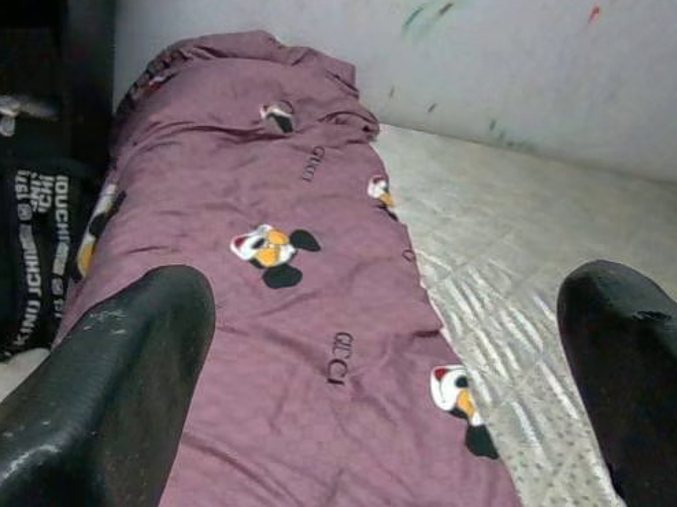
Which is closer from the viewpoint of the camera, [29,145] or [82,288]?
[82,288]

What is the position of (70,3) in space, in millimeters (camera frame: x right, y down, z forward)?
(-425, -397, 899)

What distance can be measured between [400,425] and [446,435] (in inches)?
1.95

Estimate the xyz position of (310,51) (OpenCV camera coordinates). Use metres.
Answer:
(-0.064, -0.464, 1.291)

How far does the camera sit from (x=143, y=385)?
72 mm

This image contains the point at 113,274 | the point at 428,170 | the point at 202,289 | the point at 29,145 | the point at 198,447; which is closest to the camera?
the point at 202,289

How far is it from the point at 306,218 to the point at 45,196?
1.629 feet

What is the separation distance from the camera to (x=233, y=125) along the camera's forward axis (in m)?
1.029

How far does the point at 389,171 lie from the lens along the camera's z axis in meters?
1.164

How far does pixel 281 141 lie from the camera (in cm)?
105.1

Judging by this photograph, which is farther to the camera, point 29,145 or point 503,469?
point 29,145

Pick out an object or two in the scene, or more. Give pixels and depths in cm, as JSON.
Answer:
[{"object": "blanket", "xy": [304, 348], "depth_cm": 63.8}]

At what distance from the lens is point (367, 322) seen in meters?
0.697

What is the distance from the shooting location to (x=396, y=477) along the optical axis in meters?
0.518

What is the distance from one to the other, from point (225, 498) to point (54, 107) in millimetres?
795

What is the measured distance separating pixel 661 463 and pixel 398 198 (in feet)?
3.323

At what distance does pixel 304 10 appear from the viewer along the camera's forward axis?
126.7 centimetres

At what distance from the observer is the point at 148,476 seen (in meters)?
0.076
